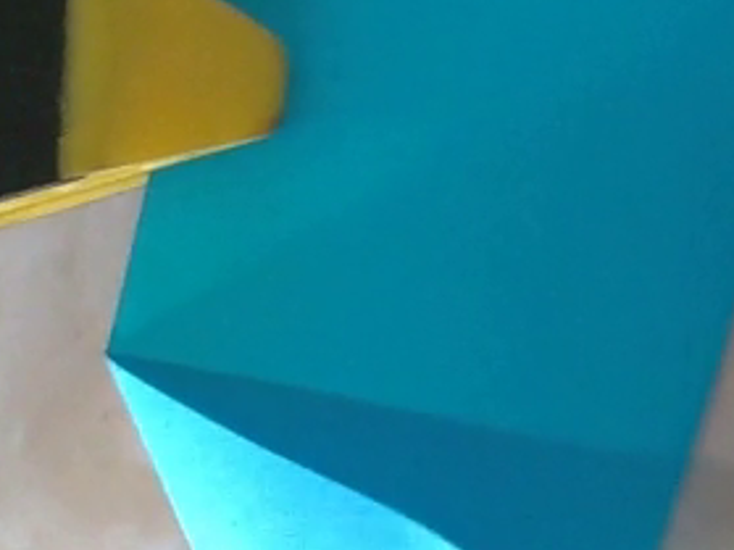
1. Would the paper at (559, 93) be more than 40 cm from the camera in this shot? Reply YES or NO.
NO
2. Looking at this photo, what's the depth of the spot at (306, 414) in centimetres?
Approximately 16.5 cm.
3. Which is closer: the spot at (364, 14), the spot at (6, 461)?
It's the spot at (364, 14).
